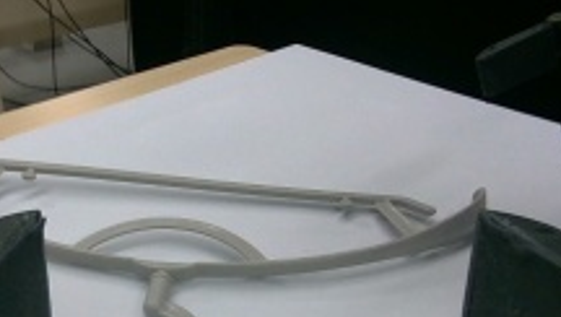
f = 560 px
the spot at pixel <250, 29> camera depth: 58.0 inches.
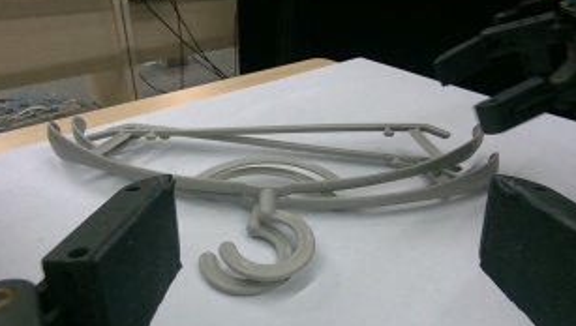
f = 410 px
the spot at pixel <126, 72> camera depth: 65.2 inches.
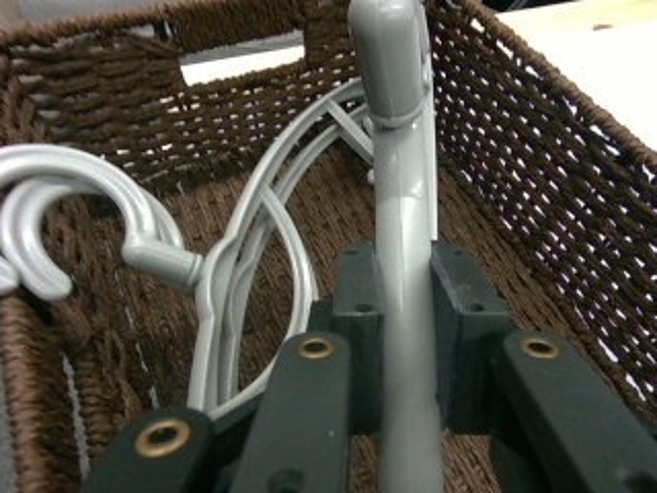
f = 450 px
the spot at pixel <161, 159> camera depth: 12.0 inches.
